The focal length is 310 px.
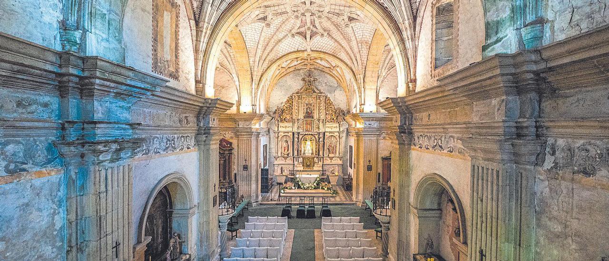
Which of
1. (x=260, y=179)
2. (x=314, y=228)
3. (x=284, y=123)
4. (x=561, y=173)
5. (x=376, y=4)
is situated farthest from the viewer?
(x=284, y=123)

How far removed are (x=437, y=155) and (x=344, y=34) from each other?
898 centimetres

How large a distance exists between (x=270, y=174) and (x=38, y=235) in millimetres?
20683

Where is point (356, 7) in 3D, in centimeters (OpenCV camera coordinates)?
(153, -365, 923)

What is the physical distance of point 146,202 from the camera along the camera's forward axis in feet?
19.8

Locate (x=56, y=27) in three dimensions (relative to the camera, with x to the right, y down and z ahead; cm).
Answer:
(-301, -124, 377)

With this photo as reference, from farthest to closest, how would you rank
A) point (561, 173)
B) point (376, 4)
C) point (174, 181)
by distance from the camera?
point (376, 4) > point (174, 181) > point (561, 173)

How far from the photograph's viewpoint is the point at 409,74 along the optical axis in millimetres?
8297

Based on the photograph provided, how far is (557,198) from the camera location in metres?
3.57

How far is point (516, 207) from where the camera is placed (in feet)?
13.1

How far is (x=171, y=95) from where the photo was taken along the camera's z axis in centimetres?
633

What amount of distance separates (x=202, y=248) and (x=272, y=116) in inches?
609

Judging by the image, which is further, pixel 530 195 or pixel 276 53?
pixel 276 53

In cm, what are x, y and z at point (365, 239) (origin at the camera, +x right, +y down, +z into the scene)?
(197, 352, 1008)

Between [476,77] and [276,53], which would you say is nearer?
[476,77]

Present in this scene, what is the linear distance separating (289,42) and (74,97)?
42.6 feet

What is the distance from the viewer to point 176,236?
7680 millimetres

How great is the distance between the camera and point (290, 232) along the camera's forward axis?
44.1 feet

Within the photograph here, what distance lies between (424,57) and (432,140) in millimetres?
2075

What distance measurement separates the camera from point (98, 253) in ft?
13.5

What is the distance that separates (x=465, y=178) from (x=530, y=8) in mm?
2861

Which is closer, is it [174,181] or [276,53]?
[174,181]

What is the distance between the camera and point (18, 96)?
130 inches
